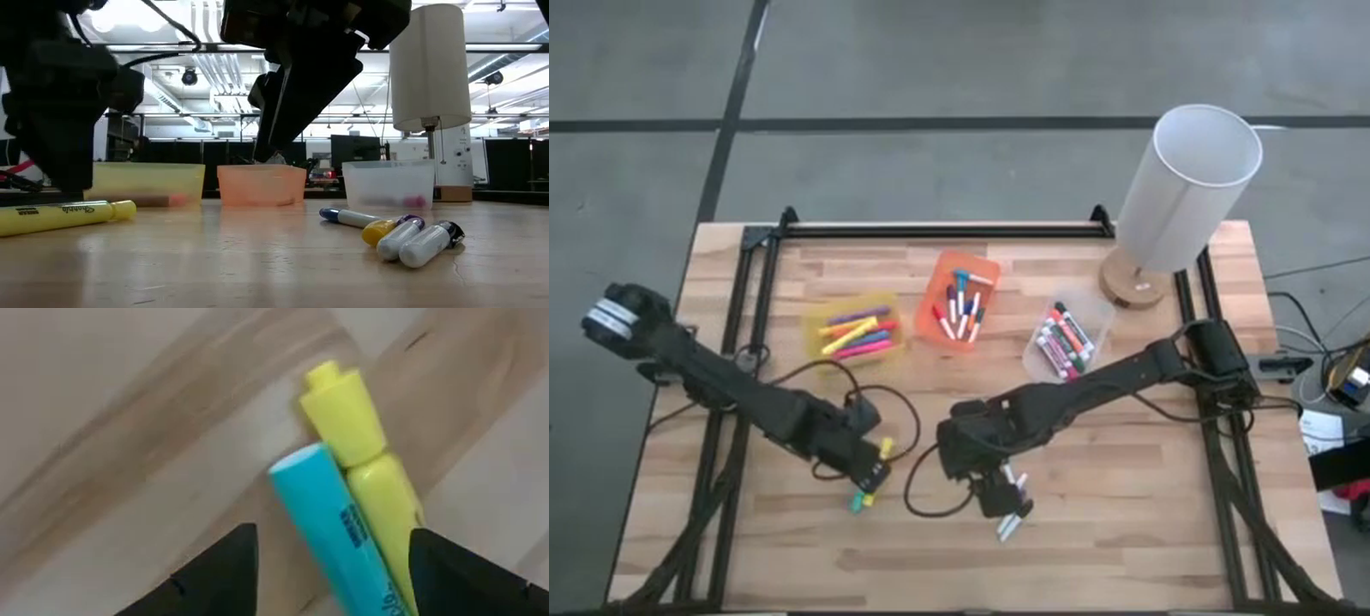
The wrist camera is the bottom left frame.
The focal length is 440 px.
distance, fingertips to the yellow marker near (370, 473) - 2 centimetres.
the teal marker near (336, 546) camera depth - 11 centimetres.
